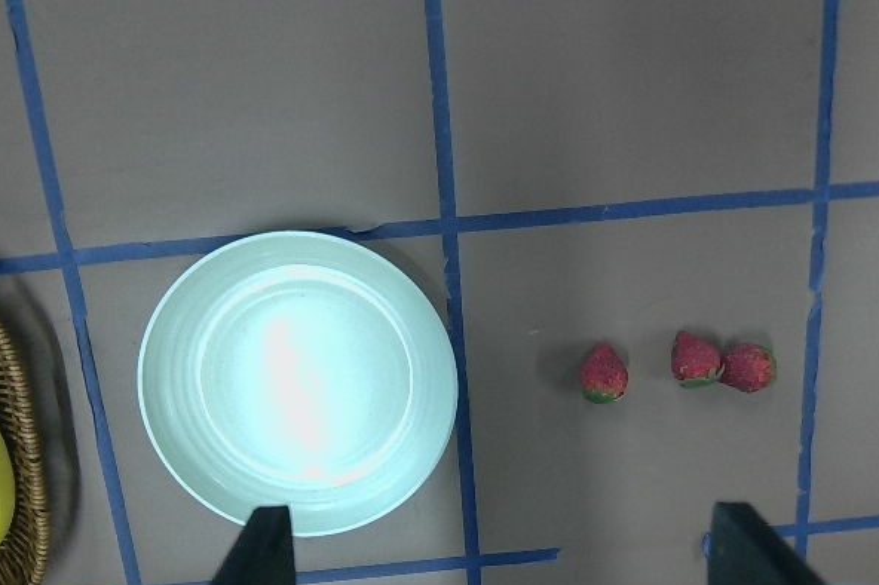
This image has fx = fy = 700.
Which way should the plate @ (x=297, y=377) slide to get farther from the centre of the photo, right or left?
left
Pushing the plate @ (x=297, y=377) leftward: does that bring it nearer the image centre?
no
